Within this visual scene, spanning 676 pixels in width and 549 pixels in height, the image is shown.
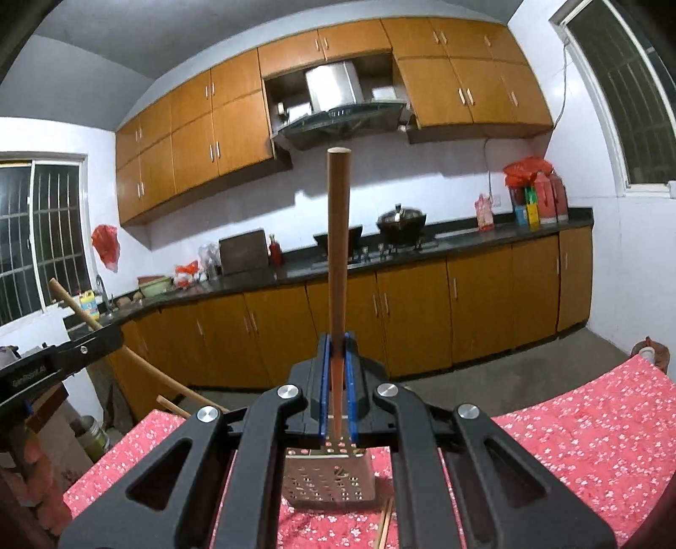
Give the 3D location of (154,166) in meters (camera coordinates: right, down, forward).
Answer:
(-1.465, -0.865, 1.582)

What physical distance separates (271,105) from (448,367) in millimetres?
2087

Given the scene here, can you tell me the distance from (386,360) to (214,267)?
1499mm

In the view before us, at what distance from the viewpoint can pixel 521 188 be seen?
1.511 metres

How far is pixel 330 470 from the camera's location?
8.72 inches

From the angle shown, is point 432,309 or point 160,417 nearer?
point 160,417

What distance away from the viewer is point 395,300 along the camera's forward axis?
1354mm

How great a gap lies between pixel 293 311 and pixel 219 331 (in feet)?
1.779

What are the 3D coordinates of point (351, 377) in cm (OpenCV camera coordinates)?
(0.5, 3.7, 8.8)

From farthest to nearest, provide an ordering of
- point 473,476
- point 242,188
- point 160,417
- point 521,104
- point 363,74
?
1. point 242,188
2. point 363,74
3. point 521,104
4. point 160,417
5. point 473,476

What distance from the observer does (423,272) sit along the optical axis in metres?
1.305

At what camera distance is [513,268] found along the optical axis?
1233 mm

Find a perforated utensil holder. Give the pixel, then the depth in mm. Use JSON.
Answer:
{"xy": [330, 482], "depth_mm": 230}

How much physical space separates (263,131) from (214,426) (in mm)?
1732

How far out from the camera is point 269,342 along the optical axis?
149.3cm

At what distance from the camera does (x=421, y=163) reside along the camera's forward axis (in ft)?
5.619

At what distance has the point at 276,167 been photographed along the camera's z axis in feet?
5.571

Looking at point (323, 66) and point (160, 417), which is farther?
point (323, 66)

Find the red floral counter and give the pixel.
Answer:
(592, 431)
